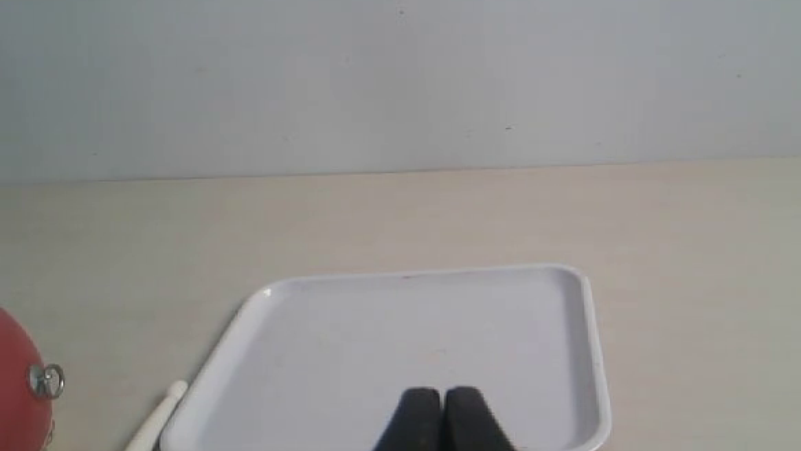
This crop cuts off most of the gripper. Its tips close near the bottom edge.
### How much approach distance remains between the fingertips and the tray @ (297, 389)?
27.8 cm

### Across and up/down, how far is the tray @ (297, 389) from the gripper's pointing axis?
Left 8.8 cm and down 16.4 cm

